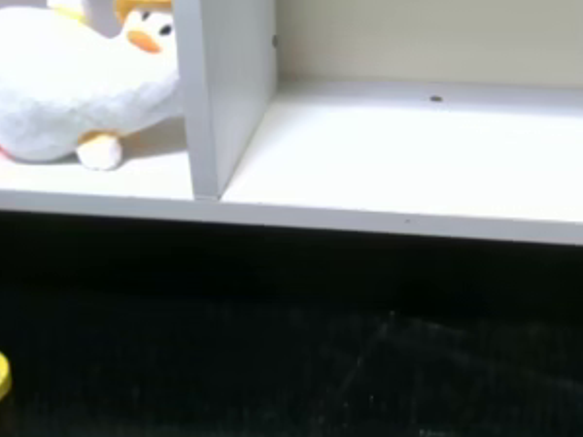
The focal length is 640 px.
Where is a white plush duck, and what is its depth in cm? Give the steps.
Location: (68, 86)
Edge pixels: (32, 8), (32, 160)
Size in the image = 160 - 8 = 152 px
True size ≈ 7.4 cm
Depth = focal length · true size / size in the image = 640 · 7.4 / 152 = 31.2 cm
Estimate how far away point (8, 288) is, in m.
0.404
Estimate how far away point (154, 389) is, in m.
0.332
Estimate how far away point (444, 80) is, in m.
0.446
